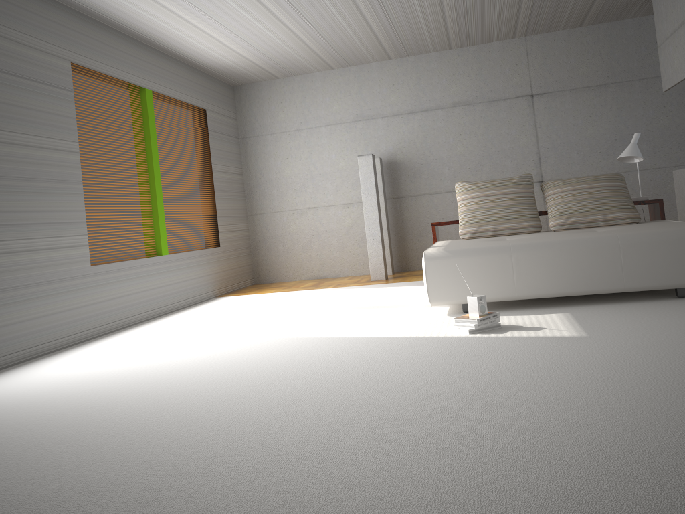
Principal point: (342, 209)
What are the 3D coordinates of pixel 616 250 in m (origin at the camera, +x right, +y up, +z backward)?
(2.02, -0.30, -4.36)

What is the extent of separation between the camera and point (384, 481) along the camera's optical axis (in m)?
1.85

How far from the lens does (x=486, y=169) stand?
27.7 feet

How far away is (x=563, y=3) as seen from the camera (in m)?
7.07

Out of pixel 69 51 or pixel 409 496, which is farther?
pixel 69 51

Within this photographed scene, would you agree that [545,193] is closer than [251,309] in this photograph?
Yes

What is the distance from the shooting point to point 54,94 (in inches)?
209

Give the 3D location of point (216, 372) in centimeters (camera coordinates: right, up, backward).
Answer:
(-76, -99, -358)

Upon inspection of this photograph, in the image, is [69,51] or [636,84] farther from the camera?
[636,84]

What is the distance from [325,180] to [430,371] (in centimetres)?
610

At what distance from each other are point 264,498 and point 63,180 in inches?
169

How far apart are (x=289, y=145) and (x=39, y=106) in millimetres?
4424

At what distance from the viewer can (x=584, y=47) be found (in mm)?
8144

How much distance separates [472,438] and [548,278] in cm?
261

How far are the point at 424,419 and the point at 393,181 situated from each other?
21.4ft

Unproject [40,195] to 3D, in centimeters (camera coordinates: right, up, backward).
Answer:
(-255, 12, -499)

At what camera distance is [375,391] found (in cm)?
282

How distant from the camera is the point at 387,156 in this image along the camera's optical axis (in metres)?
8.78

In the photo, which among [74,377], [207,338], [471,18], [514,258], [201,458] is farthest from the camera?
[471,18]

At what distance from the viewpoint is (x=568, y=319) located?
402cm

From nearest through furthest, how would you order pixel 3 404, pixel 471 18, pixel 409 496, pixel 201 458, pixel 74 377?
pixel 409 496 → pixel 201 458 → pixel 3 404 → pixel 74 377 → pixel 471 18

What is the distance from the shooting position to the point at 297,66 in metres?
8.59

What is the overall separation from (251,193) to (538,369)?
689 cm
